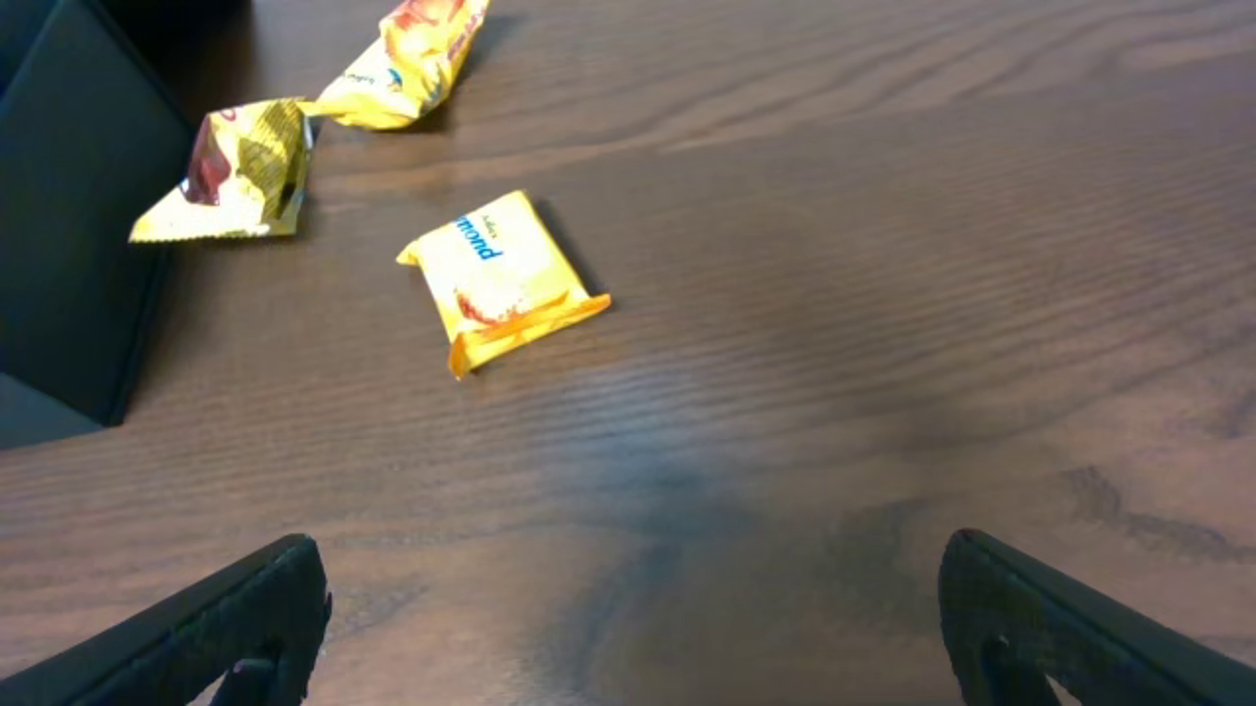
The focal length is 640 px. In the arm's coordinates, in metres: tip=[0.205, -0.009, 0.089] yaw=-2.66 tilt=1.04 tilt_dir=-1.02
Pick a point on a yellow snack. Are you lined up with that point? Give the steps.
Yellow snack: pixel (395, 85)
Where the gripper would land if lowered vertically: (659, 680)
Offset right in the image ≈ -0.117 m
Offset up in the image ≈ 0.247 m
Image right, in the arm's axes = (cos(yaw), sin(yaw)) = (cos(-2.66), sin(-2.66)) = (-0.886, -0.463)
Image up, in the arm's axes = (-sin(yaw), cos(yaw)) = (0.463, -0.886)
Move = offset right · image right + offset up · image up = -0.117 · (-0.886, -0.463) + 0.247 · (0.463, -0.886) = (0.218, -0.165) m
New position = tip + move = (0.205, -0.009) + (0.218, -0.165) = (0.423, -0.174) m
Length of the move = √(0.218² + (-0.165)²) = 0.273 m
Lined up (within 0.02 m)? 0.273 ≥ 0.02, so no
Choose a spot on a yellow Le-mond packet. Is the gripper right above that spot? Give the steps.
Yellow Le-mond packet: pixel (503, 283)
Where the gripper would land if lowered vertically: (659, 680)
Offset right in the image ≈ -0.052 m
Offset up in the image ≈ 0.125 m
Image right, in the arm's axes = (cos(yaw), sin(yaw)) = (cos(-2.66), sin(-2.66)) = (-0.886, -0.463)
Image up, in the arm's axes = (-sin(yaw), cos(yaw)) = (0.463, -0.886)
Move = offset right · image right + offset up · image up = -0.052 · (-0.886, -0.463) + 0.125 · (0.463, -0.886) = (0.104, -0.087) m
New position = tip + move = (0.205, -0.009) + (0.104, -0.087) = (0.309, -0.096) m
Length of the move = √(0.104² + (-0.087)²) = 0.136 m
Lined up (within 0.02 m)? 0.136 ≥ 0.02, so no
